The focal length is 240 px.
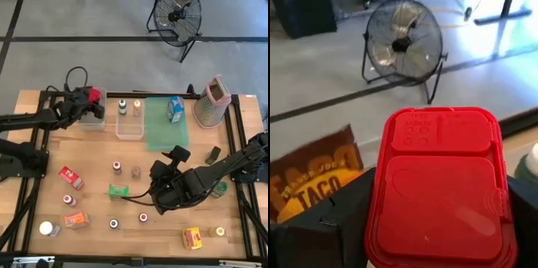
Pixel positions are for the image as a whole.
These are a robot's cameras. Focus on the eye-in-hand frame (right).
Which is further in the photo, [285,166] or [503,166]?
[285,166]

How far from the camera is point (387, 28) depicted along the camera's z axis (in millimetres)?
1546

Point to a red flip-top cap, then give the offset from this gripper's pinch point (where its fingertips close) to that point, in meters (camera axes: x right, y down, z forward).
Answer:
[440, 179], offset (0.000, -0.005, -0.026)

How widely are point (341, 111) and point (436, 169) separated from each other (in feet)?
5.232

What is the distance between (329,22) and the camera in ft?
7.747

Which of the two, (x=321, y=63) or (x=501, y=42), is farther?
(x=501, y=42)

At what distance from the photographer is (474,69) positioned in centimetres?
196.2

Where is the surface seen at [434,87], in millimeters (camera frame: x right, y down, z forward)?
(210, -314, 1630)

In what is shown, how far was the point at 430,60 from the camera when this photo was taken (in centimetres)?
151.1

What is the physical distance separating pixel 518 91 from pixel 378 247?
76.34 inches

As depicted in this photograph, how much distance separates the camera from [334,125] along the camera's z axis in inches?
59.89

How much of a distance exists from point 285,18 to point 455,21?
1.676 meters

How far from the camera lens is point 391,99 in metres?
1.689

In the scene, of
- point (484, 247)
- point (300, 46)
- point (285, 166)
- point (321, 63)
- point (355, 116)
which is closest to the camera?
point (484, 247)

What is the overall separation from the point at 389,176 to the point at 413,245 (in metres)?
0.024

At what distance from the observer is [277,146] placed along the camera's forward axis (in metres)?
1.407

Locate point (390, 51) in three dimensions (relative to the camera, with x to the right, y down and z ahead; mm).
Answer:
(-89, -536, 1578)

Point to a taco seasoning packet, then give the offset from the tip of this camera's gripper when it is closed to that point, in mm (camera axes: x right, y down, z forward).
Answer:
[306, 189], offset (-83, 20, 66)

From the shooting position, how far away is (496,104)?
65.73 inches
